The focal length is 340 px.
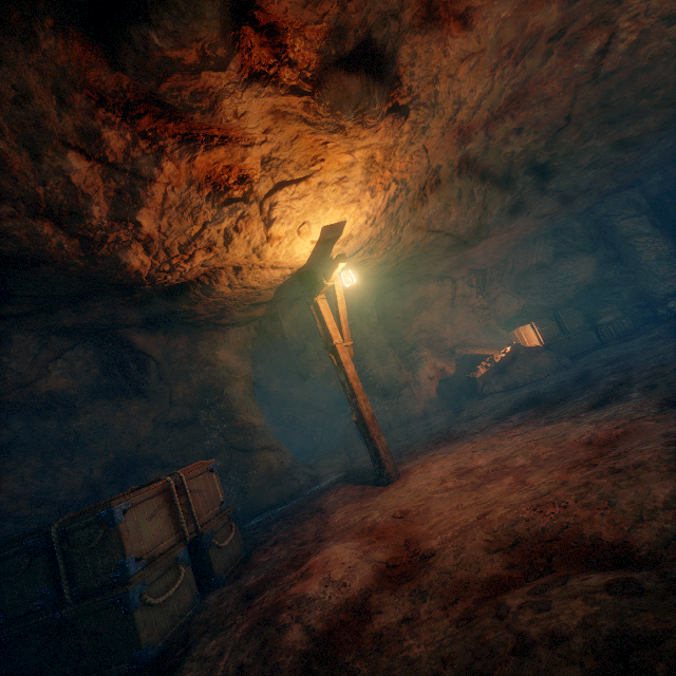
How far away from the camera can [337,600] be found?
3.26 meters

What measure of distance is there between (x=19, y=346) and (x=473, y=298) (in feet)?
51.6

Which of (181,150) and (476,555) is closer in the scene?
(476,555)

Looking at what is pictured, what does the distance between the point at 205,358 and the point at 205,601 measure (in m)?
6.01

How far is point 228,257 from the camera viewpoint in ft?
17.5

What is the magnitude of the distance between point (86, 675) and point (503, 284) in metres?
17.6

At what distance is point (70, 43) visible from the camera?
261 cm

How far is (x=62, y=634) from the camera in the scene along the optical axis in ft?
12.7

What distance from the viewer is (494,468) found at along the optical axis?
16.4 feet

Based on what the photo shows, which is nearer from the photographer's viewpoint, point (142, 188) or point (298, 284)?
point (142, 188)

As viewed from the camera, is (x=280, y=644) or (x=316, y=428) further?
(x=316, y=428)

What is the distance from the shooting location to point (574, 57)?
5.32 meters

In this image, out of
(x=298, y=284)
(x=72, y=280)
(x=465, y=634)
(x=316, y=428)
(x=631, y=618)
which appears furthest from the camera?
(x=316, y=428)

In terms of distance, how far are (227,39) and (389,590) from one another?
16.1ft

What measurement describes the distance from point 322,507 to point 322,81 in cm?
678

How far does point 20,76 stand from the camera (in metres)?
2.67

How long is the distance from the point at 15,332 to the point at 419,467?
26.0ft

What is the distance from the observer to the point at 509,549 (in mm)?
2936

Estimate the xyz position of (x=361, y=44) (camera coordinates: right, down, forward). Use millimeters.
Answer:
(234, -2886, 3328)

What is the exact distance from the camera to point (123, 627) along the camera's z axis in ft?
12.1

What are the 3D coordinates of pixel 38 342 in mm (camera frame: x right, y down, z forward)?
(-5887, 93, 6645)

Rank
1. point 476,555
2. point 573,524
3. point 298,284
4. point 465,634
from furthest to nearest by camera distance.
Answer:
point 298,284 > point 476,555 > point 573,524 > point 465,634

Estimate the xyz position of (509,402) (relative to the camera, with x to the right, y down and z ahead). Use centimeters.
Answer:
(457, 173, 900)
